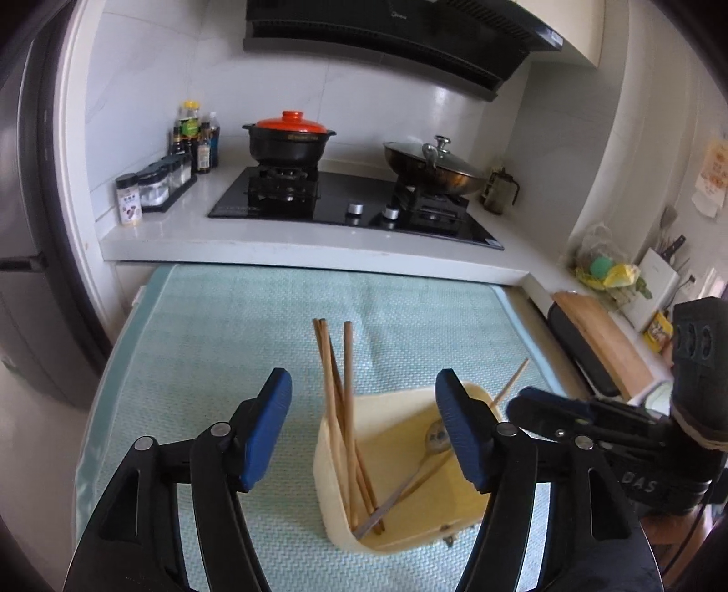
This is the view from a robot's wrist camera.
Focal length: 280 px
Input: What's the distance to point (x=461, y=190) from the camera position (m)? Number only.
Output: 0.691
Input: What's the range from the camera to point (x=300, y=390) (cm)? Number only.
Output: 34.4
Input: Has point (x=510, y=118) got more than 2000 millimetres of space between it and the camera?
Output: no
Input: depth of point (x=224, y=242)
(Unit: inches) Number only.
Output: 18.4
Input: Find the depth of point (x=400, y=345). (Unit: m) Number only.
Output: 0.439
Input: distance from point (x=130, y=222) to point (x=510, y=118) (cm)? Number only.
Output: 133.9
